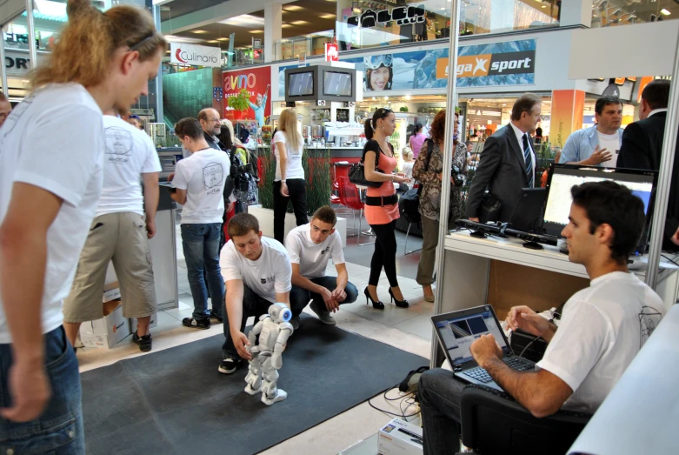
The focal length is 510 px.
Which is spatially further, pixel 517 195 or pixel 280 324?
pixel 517 195

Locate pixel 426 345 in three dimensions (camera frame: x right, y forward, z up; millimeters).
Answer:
(631, 3697, -859)

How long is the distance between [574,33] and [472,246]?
1252 millimetres

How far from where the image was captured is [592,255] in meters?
1.51

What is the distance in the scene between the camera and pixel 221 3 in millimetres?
17859

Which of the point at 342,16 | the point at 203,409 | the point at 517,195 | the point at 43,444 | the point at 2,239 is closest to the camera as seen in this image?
the point at 2,239

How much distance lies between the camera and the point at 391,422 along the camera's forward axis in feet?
7.61

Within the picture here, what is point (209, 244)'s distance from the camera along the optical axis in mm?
3873

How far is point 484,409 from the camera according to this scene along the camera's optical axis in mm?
1487

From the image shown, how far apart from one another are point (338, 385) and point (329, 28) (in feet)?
64.9

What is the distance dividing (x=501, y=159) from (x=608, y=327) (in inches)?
85.8

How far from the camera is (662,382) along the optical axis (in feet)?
3.10

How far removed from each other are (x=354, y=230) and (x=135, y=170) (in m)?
4.86

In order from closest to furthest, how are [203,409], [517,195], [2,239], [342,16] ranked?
1. [2,239]
2. [203,409]
3. [517,195]
4. [342,16]

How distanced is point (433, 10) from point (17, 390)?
13041 mm

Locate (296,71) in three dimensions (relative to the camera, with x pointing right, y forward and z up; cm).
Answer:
(-76, 905, 277)

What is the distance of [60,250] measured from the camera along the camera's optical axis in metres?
1.02

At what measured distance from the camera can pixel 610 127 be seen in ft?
13.0

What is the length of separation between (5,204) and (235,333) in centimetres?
201

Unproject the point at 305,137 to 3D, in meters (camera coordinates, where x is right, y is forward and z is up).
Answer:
(-0.62, 9.29, 1.63)

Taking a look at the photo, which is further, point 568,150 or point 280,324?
point 568,150

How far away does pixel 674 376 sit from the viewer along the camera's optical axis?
3.18ft

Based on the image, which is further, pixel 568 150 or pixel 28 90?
pixel 568 150
